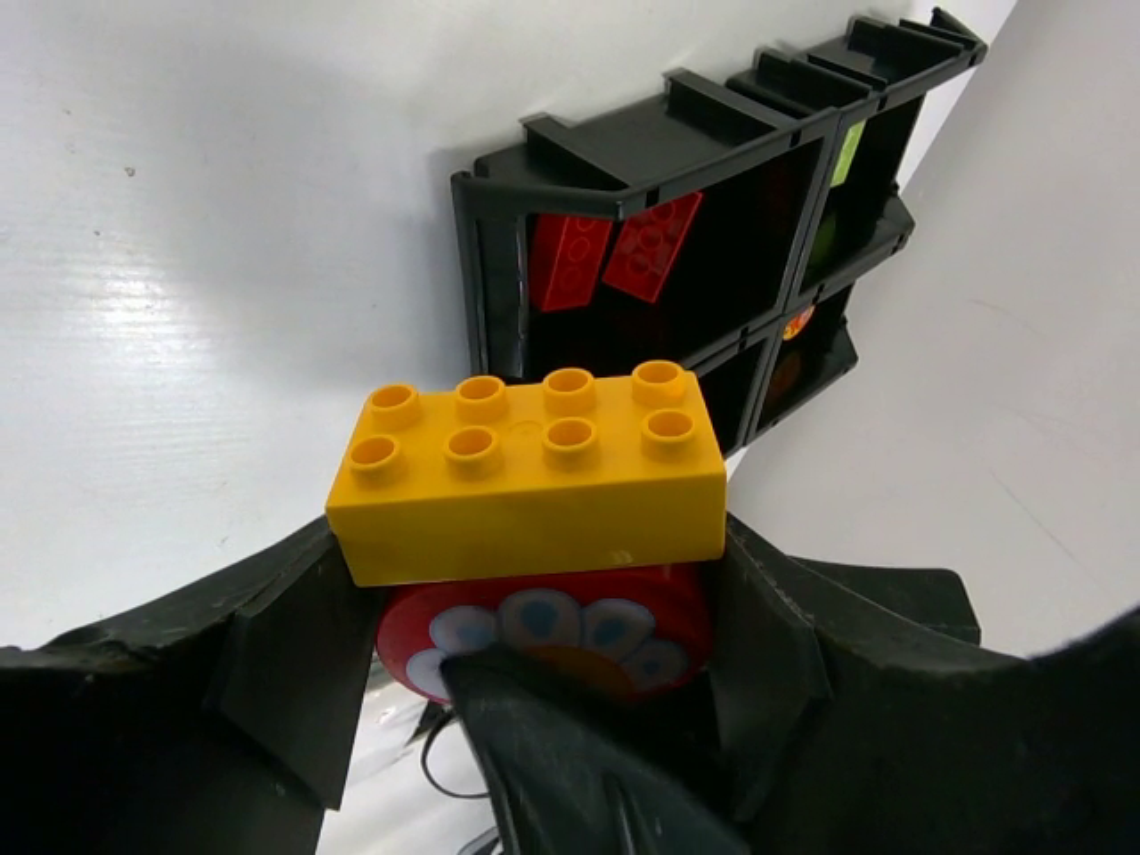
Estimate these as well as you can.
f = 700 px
> Would you say the two-coloured brick @ <537, 472> is wider than 3 inches?
No.
> whats closer to the camera the black tray @ <478, 269> or the two-coloured brick @ <537, 472>
The two-coloured brick.
